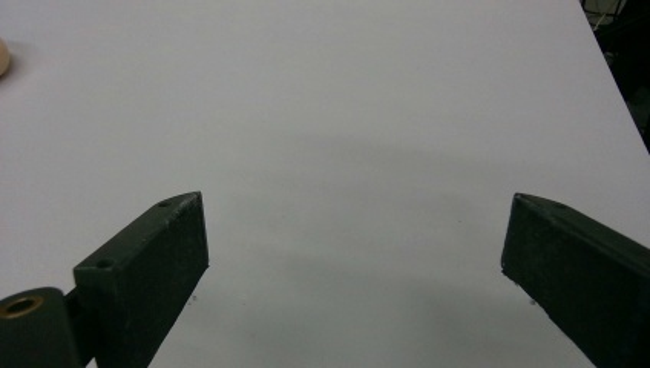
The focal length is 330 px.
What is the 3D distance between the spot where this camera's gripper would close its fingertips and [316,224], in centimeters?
3.1

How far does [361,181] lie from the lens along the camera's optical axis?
0.15 meters

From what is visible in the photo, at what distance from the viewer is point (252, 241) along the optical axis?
13.5 centimetres

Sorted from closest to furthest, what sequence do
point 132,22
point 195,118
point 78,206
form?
point 78,206, point 195,118, point 132,22

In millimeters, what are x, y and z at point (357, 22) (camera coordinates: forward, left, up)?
(233, -24, 113)

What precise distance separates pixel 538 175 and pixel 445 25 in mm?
132

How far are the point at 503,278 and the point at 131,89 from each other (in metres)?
0.21

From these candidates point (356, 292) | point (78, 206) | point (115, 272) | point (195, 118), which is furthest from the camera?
point (195, 118)

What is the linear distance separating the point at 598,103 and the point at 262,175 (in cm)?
18.5

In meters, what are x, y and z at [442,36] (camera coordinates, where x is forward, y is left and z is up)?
(0.222, -0.079, 0.099)

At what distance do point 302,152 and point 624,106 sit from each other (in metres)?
0.18

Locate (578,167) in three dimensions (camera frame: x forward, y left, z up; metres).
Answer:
(0.155, -0.119, 0.007)

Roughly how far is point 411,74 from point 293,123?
0.08m

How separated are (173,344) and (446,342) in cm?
9.2

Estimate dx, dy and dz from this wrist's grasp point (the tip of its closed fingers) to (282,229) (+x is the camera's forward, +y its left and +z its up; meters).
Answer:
(0.025, 0.026, -0.012)

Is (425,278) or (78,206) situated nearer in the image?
(425,278)

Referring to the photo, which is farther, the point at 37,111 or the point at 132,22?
the point at 132,22

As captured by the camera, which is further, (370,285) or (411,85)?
(411,85)

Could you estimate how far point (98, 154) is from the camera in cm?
16.4

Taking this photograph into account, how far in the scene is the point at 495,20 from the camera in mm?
232

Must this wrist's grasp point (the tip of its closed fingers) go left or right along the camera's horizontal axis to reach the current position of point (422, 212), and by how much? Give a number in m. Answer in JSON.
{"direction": "right", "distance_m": 0.033}

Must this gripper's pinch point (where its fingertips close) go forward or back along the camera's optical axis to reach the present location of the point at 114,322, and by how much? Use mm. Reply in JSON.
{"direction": "back", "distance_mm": 54}

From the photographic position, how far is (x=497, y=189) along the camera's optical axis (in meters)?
0.15

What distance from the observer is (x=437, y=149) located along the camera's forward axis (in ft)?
0.53

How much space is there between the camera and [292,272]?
12.7 cm

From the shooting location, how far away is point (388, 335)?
113 millimetres

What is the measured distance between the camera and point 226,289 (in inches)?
4.86
